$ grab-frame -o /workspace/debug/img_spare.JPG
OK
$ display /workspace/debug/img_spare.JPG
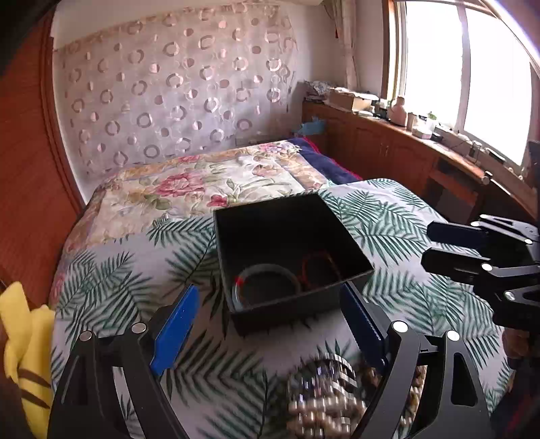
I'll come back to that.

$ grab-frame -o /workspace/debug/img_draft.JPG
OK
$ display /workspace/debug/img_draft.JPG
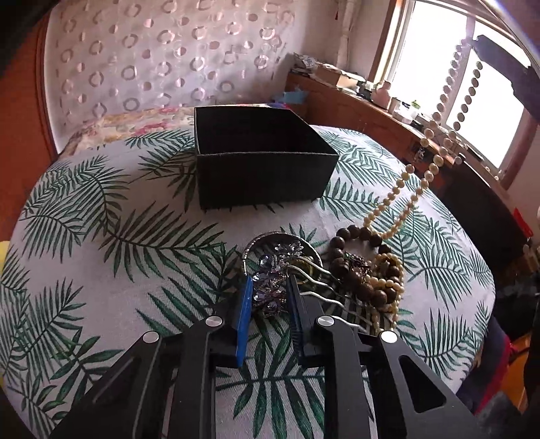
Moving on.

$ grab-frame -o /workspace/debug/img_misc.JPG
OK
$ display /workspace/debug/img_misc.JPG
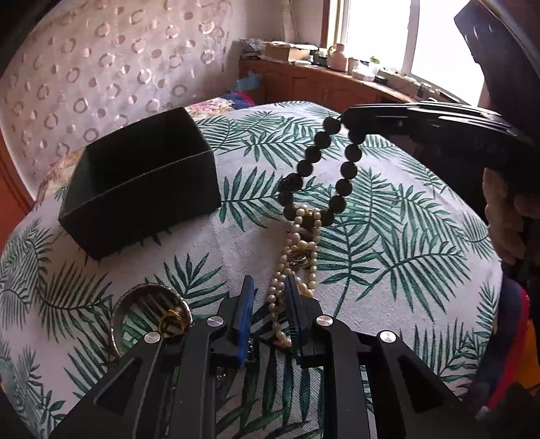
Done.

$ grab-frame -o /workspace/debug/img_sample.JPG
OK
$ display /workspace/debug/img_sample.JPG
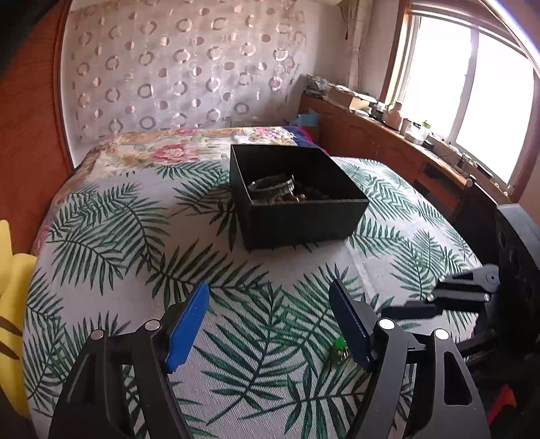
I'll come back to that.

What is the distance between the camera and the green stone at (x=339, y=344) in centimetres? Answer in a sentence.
The depth is 13.9 centimeters.
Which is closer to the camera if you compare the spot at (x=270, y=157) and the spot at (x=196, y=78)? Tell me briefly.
Closer: the spot at (x=270, y=157)
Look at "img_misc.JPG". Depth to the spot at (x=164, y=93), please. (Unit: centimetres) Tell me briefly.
Roughly 142.4 centimeters from the viewpoint.
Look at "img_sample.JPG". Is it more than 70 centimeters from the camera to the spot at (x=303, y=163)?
no
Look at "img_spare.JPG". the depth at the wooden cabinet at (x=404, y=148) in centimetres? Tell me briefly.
About 107.8 centimeters from the camera.
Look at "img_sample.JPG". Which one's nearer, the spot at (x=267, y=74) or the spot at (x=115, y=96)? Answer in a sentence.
That's the spot at (x=115, y=96).
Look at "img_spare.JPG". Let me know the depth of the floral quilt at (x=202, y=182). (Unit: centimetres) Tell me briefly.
Looks like 97.3 centimeters.
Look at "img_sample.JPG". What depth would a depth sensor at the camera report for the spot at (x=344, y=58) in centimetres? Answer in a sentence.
That's 151.6 centimeters.
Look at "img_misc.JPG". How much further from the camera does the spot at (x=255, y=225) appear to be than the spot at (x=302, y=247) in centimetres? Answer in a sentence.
Depth difference is 2.5 centimeters.
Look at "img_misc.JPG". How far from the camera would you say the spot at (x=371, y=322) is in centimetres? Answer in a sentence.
Its depth is about 11.5 centimeters.
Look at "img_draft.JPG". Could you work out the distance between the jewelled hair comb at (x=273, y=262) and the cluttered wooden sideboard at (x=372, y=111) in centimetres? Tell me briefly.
Best guess: 150.4 centimeters.
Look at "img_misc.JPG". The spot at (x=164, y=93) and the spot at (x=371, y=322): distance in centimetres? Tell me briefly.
Around 212.5 centimeters, point to point.
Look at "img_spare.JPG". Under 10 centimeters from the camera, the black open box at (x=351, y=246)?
no
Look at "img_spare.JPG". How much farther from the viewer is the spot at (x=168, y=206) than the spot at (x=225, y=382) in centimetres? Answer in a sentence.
That's about 67.0 centimeters.
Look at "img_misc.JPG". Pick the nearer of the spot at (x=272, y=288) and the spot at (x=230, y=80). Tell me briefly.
Going with the spot at (x=272, y=288).
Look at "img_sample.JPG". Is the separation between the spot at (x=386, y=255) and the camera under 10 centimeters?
no
